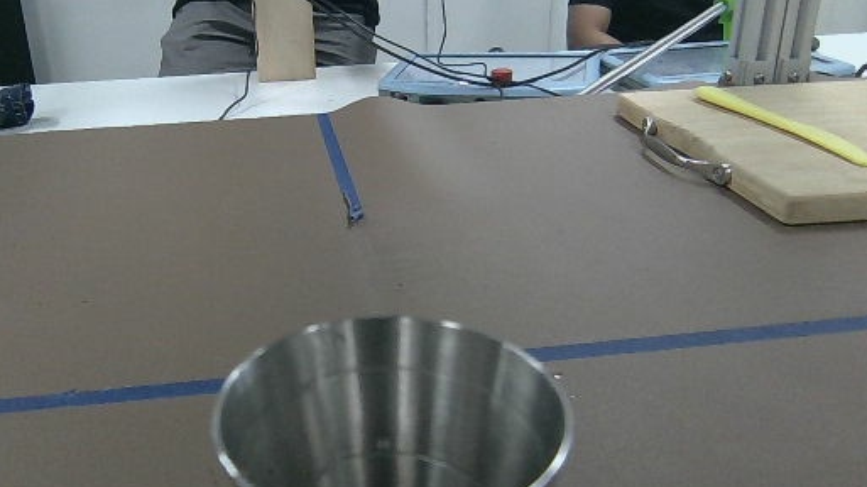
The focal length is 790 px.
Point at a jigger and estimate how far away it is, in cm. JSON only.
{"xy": [392, 447], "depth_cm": 14.2}
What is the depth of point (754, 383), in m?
0.304
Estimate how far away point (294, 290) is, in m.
0.391
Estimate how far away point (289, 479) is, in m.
0.132
